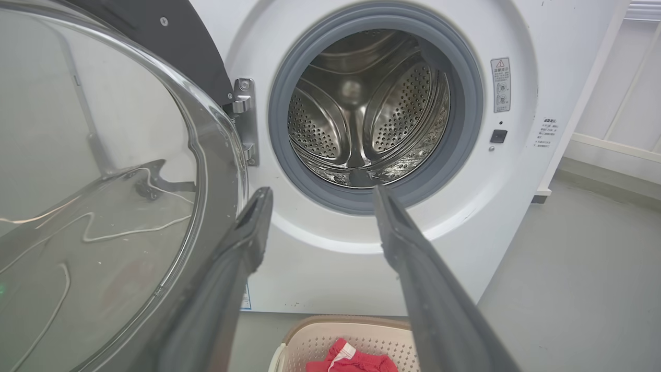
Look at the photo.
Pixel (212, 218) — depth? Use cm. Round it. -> 31
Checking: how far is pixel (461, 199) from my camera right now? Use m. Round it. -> 0.48
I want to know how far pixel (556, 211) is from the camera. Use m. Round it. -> 1.13
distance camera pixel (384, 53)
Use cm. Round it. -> 68
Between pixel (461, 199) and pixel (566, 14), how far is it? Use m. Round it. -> 0.31
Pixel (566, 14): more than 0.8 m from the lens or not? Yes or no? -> no
